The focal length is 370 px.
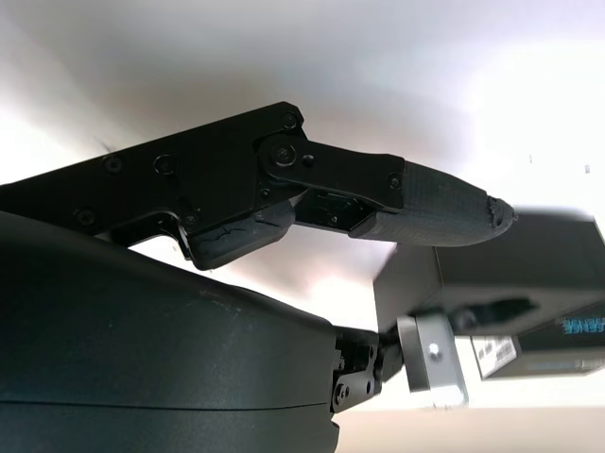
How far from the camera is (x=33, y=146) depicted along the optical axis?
0.447ft

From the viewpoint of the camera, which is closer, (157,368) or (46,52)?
(157,368)

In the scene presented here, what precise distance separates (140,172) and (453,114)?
0.346 feet

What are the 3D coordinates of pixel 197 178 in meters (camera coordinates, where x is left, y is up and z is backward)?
(0.024, 0.010, -0.079)

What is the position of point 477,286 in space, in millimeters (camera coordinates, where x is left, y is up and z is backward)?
(-67, -24, -148)

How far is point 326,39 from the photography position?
107mm

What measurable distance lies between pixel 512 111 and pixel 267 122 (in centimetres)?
9.4

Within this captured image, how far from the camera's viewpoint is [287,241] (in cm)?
19.3

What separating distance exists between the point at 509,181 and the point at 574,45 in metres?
0.06

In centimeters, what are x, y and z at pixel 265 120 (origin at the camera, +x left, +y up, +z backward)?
(1.1, 2.5, -8.7)

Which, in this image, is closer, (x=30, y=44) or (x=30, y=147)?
(x=30, y=44)

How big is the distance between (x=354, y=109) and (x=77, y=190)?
89 mm

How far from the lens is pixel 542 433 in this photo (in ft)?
3.04

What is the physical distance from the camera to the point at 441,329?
0.586 feet

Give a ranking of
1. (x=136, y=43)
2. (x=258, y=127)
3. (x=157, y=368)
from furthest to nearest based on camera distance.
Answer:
(x=136, y=43) → (x=258, y=127) → (x=157, y=368)

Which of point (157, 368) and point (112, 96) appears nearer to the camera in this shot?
point (157, 368)

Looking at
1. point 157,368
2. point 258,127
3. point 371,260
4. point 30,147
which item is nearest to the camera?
point 157,368

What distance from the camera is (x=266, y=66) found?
114 mm

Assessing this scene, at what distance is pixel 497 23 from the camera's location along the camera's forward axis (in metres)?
0.10

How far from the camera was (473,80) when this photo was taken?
12.0 centimetres

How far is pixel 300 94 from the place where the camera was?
12.2 cm

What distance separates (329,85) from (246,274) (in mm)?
133

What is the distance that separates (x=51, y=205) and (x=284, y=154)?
4.7cm
